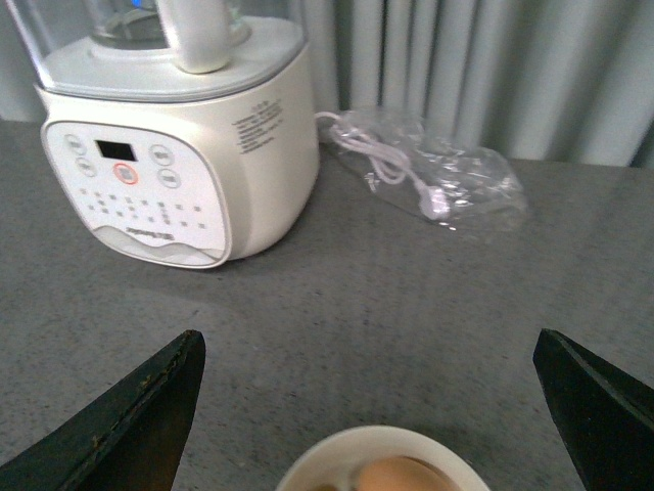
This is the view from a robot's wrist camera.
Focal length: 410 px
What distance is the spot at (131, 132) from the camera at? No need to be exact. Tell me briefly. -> Maybe 28cm.
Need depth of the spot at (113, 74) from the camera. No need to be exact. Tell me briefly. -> About 29cm from the camera.
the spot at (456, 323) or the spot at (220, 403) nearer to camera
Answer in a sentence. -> The nearer one is the spot at (220, 403).
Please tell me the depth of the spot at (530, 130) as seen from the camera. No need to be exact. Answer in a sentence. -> The spot at (530, 130) sits about 51cm away.
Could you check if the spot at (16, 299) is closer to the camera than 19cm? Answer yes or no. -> no
